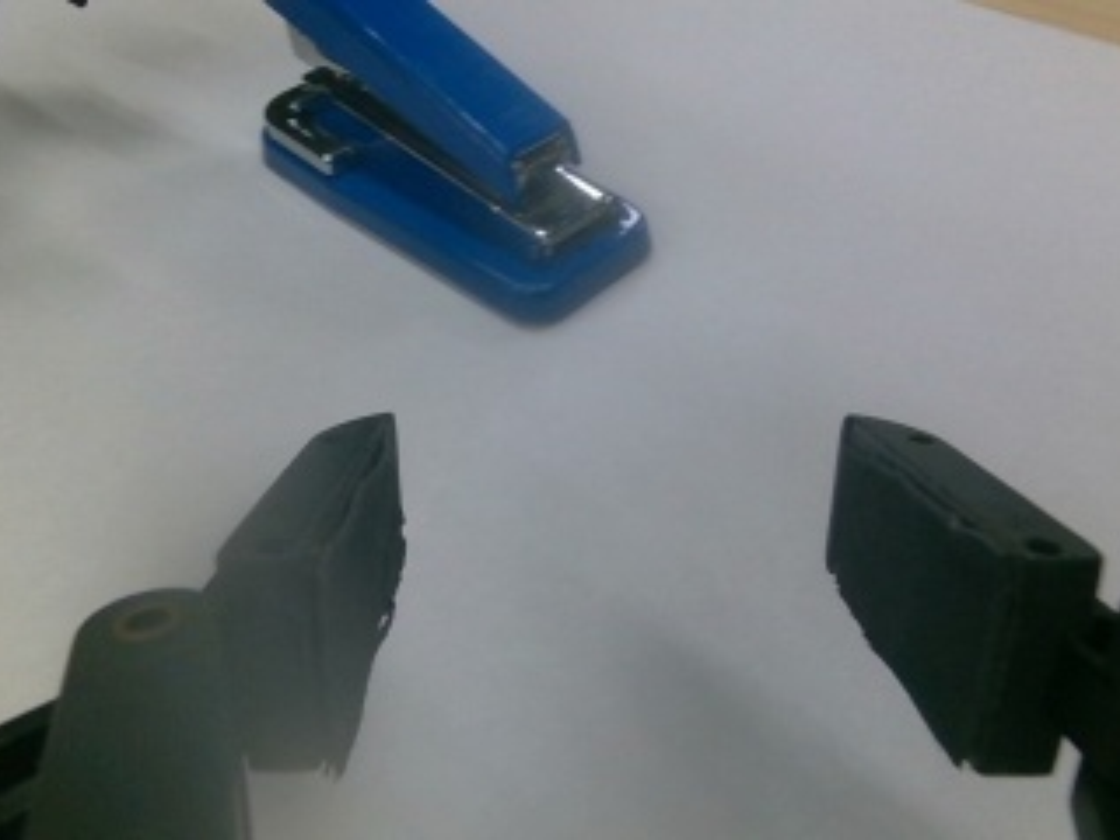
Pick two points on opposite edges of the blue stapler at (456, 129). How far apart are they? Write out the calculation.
Actual size: about 5.4 cm
Edges: (386, 235), (499, 66)
Apparent size = sqrt((499 - 386)^2 + (235 - 66)^2) = 203 px
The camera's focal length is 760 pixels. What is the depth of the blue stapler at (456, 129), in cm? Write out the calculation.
Depth = focal length * actual size / apparent size = 760 * 5.4 / 203 = 20.2 cm
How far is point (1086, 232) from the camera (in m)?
0.213
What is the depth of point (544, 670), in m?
0.139
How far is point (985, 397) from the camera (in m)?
0.176
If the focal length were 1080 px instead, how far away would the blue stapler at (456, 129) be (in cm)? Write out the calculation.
Depth = focal length * actual size / apparent size = 1080 * 5.4 / 203 = 28.7 cm
